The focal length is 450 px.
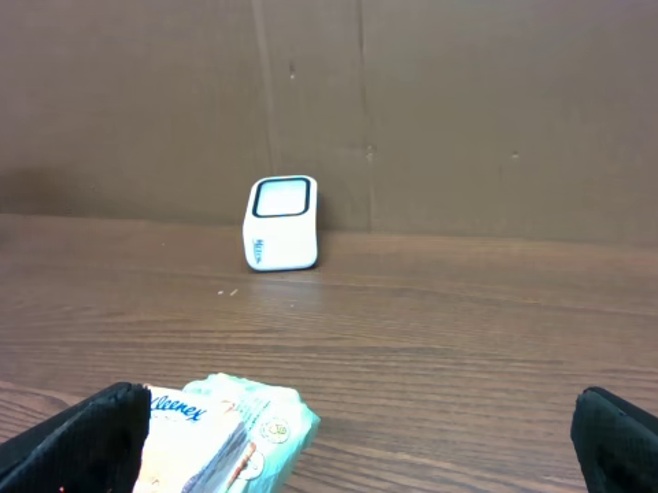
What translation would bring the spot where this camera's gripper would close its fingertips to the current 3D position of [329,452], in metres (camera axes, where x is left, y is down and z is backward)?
(0.006, 0.109, -0.214)

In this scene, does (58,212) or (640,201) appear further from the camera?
(58,212)

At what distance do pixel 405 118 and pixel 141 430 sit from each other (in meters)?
0.540

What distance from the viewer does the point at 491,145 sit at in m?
0.553

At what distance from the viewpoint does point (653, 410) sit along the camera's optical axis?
308mm

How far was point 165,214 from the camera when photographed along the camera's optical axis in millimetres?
777

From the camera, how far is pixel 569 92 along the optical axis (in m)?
0.499

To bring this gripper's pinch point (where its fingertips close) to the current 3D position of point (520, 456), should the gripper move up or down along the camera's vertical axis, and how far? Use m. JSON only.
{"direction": "down", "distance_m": 0.106}

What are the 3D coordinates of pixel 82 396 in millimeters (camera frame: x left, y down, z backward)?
(206, 126, -387)

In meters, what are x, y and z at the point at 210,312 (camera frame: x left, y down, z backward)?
(0.126, 0.071, -0.489)

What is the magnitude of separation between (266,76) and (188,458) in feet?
1.809

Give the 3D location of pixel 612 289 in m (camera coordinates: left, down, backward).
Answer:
(-0.306, 0.047, -0.456)

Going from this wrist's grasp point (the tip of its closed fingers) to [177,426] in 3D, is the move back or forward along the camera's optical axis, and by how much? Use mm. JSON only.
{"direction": "forward", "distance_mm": 76}

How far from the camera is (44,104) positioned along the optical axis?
2.520ft

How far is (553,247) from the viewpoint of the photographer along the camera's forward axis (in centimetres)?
55.9

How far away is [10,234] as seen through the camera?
0.773m

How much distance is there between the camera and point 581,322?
16.15 inches

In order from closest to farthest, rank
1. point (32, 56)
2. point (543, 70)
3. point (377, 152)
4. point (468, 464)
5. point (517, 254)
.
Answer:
point (468, 464) < point (543, 70) < point (517, 254) < point (377, 152) < point (32, 56)

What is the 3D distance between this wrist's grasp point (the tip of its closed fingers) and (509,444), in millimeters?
255

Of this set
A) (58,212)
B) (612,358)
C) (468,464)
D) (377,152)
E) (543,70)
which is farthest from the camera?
(58,212)

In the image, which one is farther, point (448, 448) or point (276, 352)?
point (276, 352)

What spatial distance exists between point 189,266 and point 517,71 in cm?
47.7

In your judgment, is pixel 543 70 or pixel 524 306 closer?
pixel 524 306

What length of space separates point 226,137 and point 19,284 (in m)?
0.332

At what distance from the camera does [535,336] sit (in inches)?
15.75

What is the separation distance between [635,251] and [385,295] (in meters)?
0.326

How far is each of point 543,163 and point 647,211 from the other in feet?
0.463
